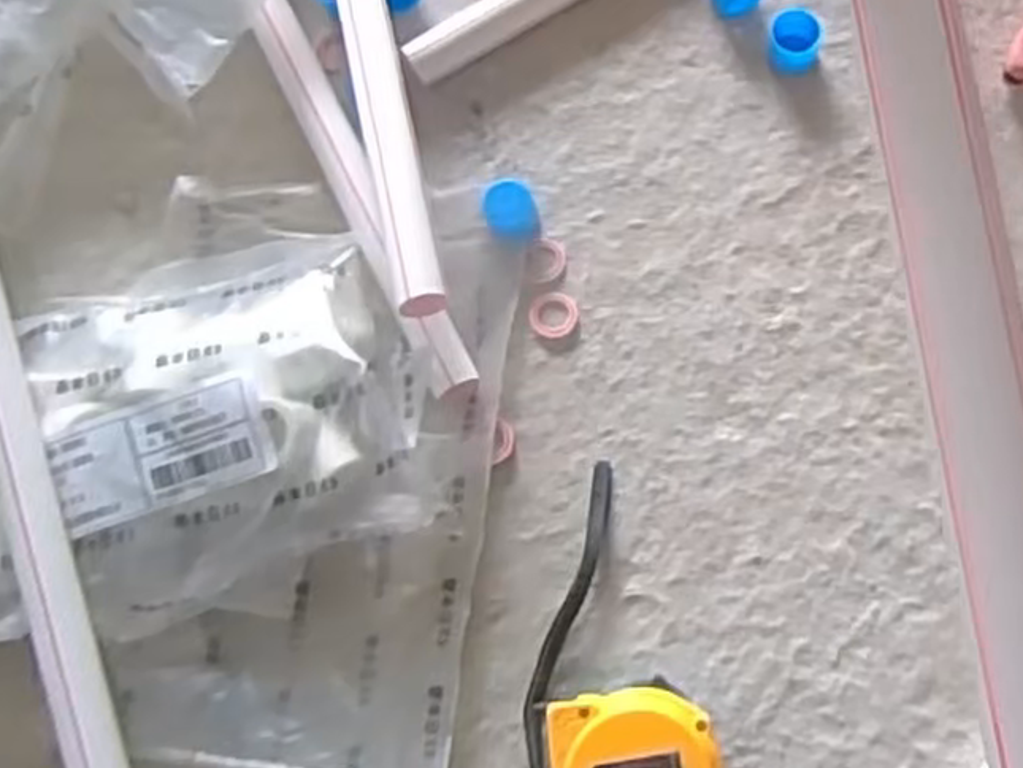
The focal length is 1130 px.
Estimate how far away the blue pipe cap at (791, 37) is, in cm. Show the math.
Edges: (795, 7), (795, 76)
Real size ≈ 3.1 cm
Apparent size = 76 − 7 = 69 px
Distance = focal length × real size / apparent size = 1130 × 3.1 / 69 = 50.8 cm
